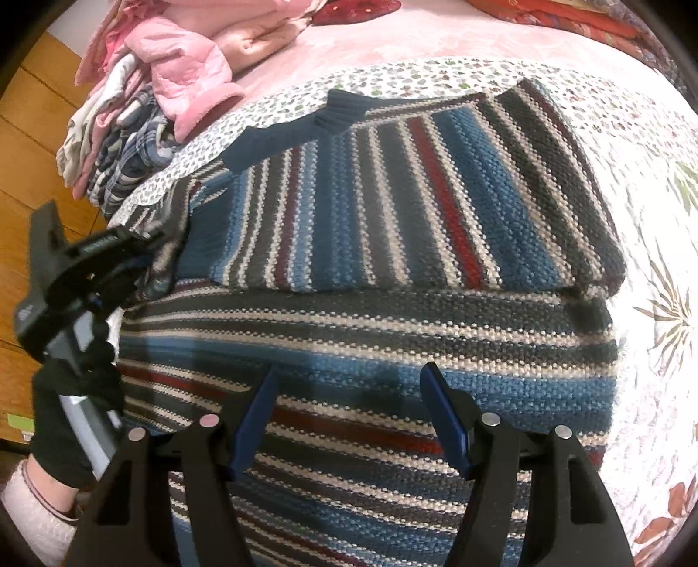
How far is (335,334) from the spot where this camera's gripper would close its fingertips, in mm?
39

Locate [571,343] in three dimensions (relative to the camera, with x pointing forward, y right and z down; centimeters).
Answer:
(11.0, 12.6, 2.6)

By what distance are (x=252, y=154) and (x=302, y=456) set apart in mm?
295

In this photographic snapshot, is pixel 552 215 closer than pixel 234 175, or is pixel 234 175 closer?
pixel 552 215

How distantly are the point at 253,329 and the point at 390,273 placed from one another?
10.7 centimetres

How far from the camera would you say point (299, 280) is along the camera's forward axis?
172 mm

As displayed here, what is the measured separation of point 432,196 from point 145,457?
0.196 metres

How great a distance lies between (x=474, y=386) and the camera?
0.422 ft

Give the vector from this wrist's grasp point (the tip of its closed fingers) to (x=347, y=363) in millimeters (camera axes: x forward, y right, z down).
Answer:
(29, -1, 4)

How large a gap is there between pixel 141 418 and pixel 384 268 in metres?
0.315

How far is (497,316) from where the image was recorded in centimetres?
13.3

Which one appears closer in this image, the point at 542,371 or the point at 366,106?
the point at 542,371

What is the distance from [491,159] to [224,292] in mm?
232

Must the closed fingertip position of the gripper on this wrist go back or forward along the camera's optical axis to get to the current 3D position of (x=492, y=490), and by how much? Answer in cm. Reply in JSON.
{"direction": "back", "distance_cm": 8.5}

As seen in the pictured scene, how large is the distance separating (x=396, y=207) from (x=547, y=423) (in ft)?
0.537

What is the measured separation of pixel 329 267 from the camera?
16.8cm

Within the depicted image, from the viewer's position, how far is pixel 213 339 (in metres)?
0.200

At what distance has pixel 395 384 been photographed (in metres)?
0.145

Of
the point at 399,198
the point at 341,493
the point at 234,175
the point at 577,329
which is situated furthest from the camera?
the point at 234,175

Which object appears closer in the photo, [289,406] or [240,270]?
[289,406]

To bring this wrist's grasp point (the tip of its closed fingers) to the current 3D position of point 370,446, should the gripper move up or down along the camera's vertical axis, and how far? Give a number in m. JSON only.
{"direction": "down", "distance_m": 0.052}

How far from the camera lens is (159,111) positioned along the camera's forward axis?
0.345 meters

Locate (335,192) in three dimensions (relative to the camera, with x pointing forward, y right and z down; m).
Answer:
(0.189, -0.010, -0.077)

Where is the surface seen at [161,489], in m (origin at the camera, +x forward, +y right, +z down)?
(0.050, -0.058, 0.059)

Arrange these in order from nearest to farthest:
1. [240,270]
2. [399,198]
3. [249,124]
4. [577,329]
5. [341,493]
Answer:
[577,329] < [341,493] < [399,198] < [240,270] < [249,124]

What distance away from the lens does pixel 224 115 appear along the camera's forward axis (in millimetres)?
373

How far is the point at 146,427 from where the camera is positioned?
21.1 cm
